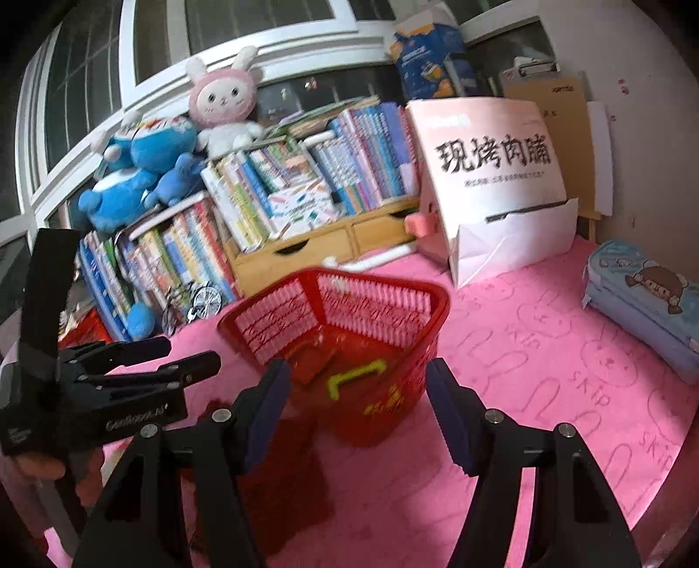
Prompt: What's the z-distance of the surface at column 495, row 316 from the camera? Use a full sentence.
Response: Seen from the camera, the surface at column 495, row 316 lies at a depth of 28.8 centimeters.

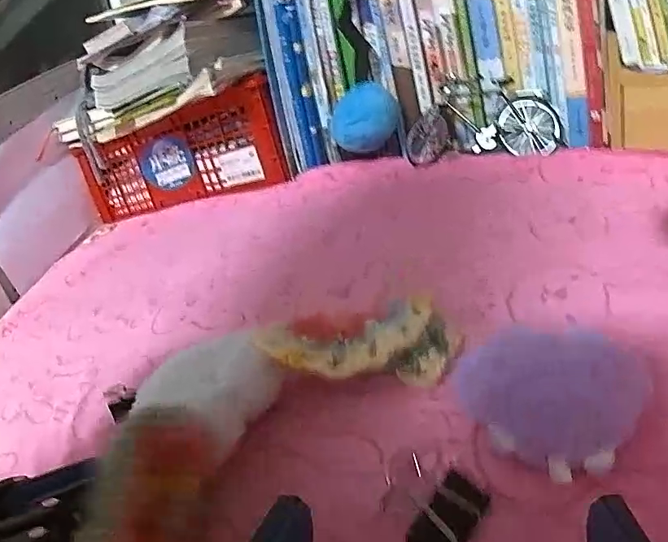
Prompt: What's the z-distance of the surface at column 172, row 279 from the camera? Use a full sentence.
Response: Seen from the camera, the surface at column 172, row 279 lies at a depth of 44.6 centimeters.

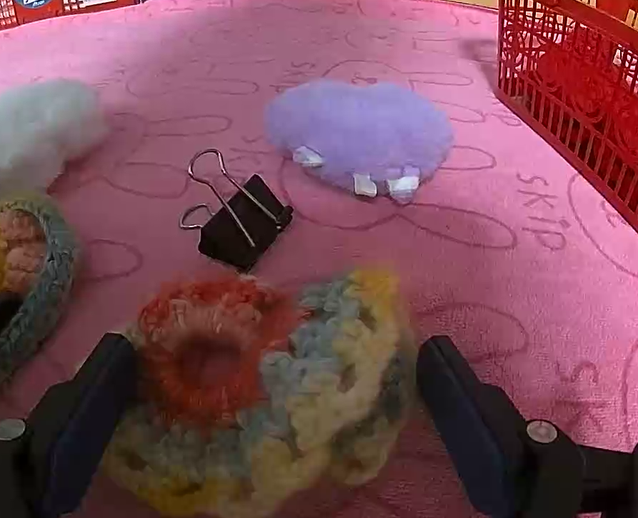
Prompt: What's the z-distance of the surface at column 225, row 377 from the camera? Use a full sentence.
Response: Seen from the camera, the surface at column 225, row 377 lies at a depth of 10.3 centimeters.

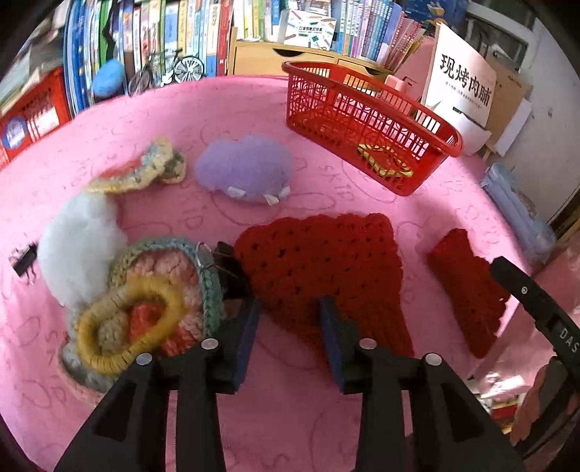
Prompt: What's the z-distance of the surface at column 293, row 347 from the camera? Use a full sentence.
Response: Seen from the camera, the surface at column 293, row 347 lies at a depth of 11.9 centimeters.

